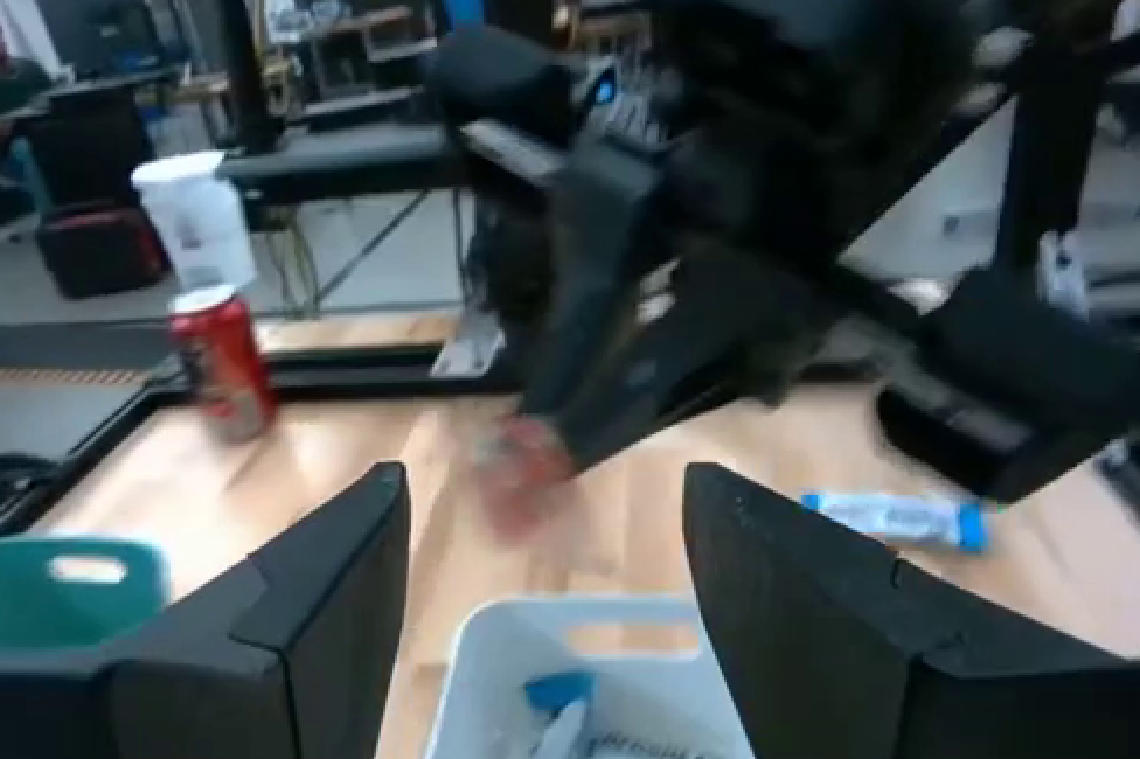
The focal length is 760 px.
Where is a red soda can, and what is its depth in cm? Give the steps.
Position in the image: (211, 335)
Endpoints: (199, 290), (248, 439)
Size in the image = √((248 - 199)² + (439 - 290)²) = 157 px
Actual size ≈ 12.8 cm
Distance = focal length · actual size / size in the image = 760 · 12.8 / 157 = 62.0 cm
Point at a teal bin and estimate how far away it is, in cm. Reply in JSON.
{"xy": [31, 592], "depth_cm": 42.2}
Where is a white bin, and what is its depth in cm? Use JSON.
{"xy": [664, 704], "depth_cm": 32.0}
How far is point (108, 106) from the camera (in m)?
3.914
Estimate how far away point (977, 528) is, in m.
0.409
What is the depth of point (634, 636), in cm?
33.7
